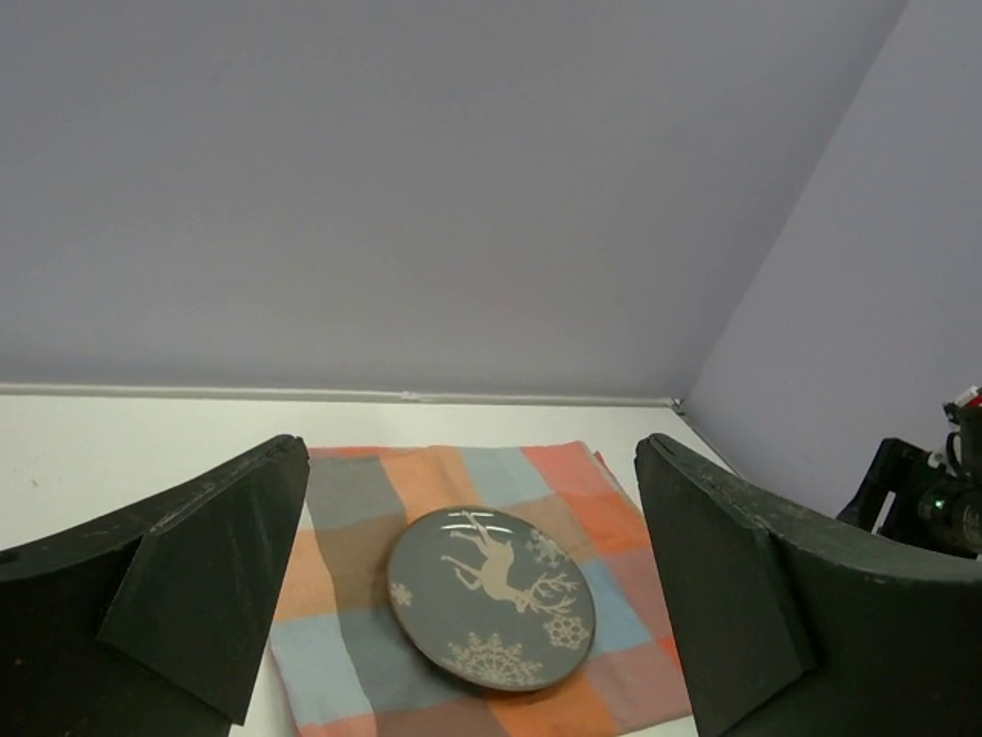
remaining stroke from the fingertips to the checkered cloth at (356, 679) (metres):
0.03
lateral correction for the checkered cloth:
left
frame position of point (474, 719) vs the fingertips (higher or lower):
lower
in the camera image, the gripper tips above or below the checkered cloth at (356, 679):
above
